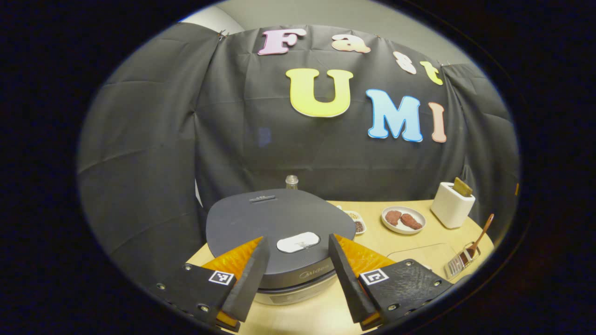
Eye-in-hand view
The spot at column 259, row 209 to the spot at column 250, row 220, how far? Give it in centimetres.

about 3.2 centimeters

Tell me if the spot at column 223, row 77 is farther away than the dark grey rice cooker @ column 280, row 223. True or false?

true

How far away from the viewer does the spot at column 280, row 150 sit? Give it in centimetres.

about 73.2 centimeters

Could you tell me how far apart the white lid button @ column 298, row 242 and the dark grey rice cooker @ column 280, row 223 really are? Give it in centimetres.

about 4.7 centimeters

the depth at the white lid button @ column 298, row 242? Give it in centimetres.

about 16.0 centimeters

